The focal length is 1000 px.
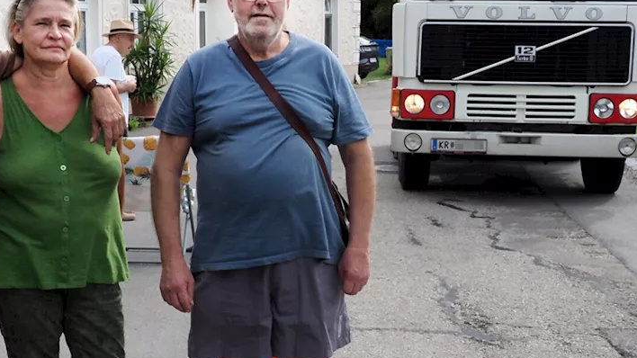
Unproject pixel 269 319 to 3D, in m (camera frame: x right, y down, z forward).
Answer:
(-0.16, 0.47, 3.32)

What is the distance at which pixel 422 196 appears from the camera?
10658 mm

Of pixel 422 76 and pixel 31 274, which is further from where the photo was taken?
pixel 422 76

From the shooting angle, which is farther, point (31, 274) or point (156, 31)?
point (156, 31)

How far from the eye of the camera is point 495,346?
5510mm

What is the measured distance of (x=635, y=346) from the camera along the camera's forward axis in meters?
5.54

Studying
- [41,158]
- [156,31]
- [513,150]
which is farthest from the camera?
[156,31]

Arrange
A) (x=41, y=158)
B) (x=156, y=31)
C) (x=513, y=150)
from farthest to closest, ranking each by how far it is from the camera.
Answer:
(x=156, y=31) > (x=513, y=150) > (x=41, y=158)

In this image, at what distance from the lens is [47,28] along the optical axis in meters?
3.14

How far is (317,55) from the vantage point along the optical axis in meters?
3.38

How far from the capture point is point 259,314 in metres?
3.30

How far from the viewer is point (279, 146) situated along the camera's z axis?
10.6 feet

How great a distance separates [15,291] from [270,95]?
103 cm

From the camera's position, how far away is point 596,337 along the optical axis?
5.69 metres

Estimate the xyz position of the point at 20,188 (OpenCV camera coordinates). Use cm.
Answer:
(-93, 3, 311)

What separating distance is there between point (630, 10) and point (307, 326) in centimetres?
717

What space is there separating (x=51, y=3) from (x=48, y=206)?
2.12 ft

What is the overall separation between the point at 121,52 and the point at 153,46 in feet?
32.3

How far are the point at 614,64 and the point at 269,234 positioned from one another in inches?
280

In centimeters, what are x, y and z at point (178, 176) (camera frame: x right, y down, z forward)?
(-47, -1, 337)

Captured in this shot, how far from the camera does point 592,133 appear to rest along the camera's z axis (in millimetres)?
9707

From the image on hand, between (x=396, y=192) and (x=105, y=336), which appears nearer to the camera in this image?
(x=105, y=336)

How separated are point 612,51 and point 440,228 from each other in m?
2.46
